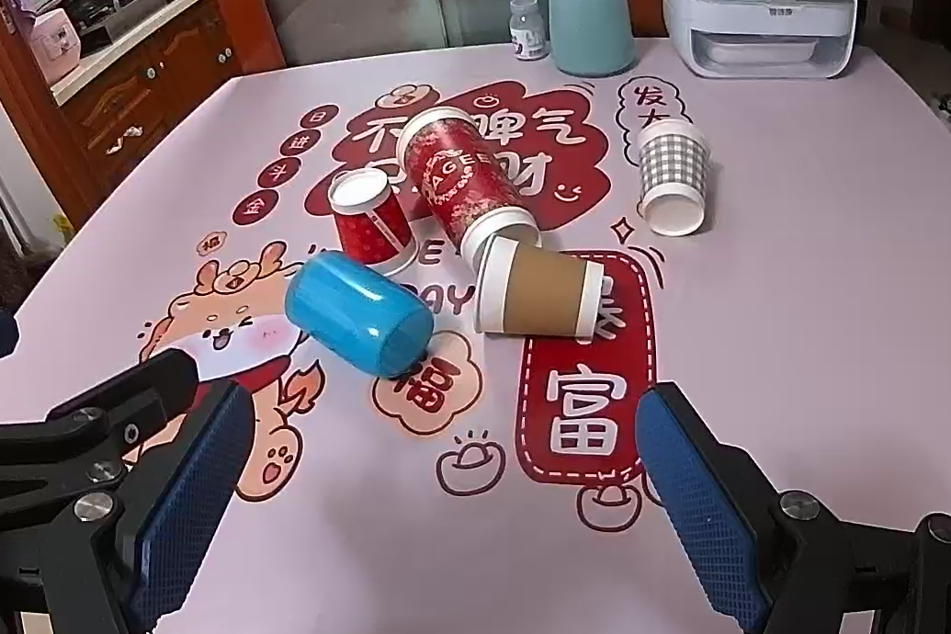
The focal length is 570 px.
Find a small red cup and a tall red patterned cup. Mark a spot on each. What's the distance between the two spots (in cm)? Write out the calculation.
Small red cup: at (367, 214), depth ≈ 46.3 cm
Tall red patterned cup: at (464, 182), depth ≈ 46.1 cm
Gap in the image plane ≈ 8.4 cm
Depth gap = 46.3 - 46.1 = 0.2 cm
Total distance = sqrt(gap in the image plane^2 + depth gap^2) = sqrt(8.4^2 + 0.2^2) = 8.4 cm
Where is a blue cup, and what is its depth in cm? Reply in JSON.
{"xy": [358, 315], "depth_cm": 39.5}
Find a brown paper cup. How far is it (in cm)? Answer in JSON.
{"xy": [540, 297], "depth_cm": 37.9}
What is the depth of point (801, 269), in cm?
40.6
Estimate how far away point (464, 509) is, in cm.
32.6
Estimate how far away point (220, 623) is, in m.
0.282
